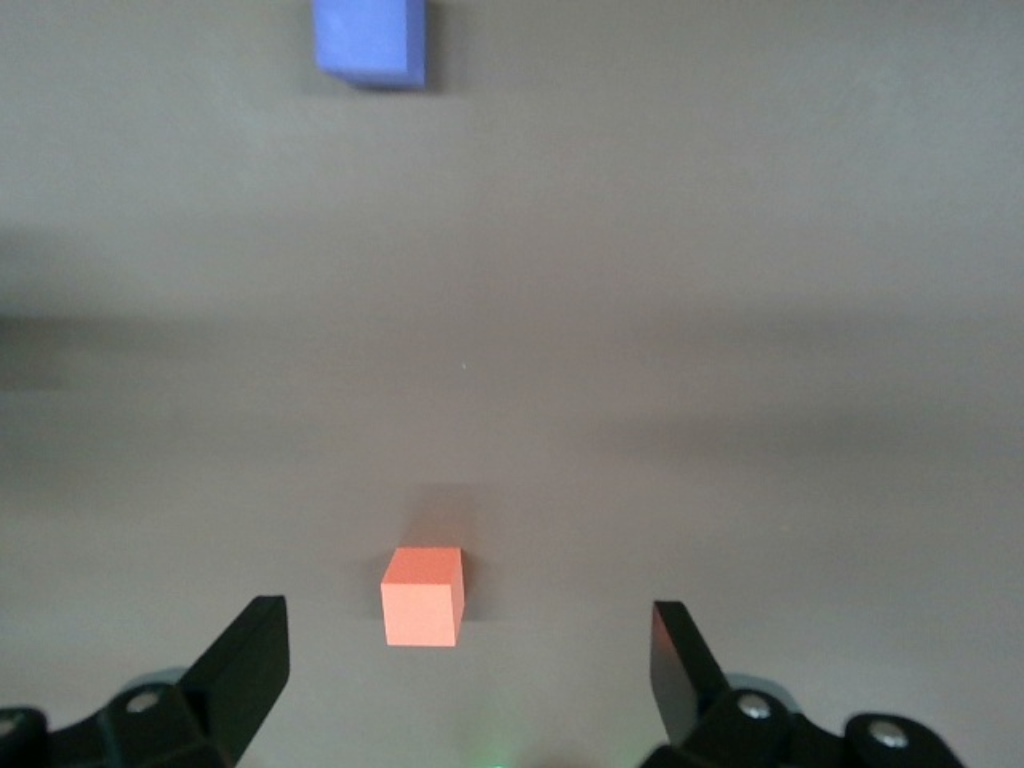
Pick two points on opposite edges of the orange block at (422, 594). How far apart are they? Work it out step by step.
Actual span ≈ 8.4 cm
Opposite edges: (422, 548), (422, 645)
Span in pixels = 645 − 548 = 97 px
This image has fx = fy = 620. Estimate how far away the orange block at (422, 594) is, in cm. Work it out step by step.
Depth = focal length × actual span ÷ span in pixels = 620 × 8.4 ÷ 97 = 53.7 cm
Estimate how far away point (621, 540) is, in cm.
56.7
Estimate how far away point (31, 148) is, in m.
0.48
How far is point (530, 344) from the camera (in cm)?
51.1
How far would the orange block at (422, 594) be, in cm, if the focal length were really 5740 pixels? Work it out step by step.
Depth = focal length × actual span ÷ span in pixels = 5740 × 8.4 ÷ 97 = 497.1 cm
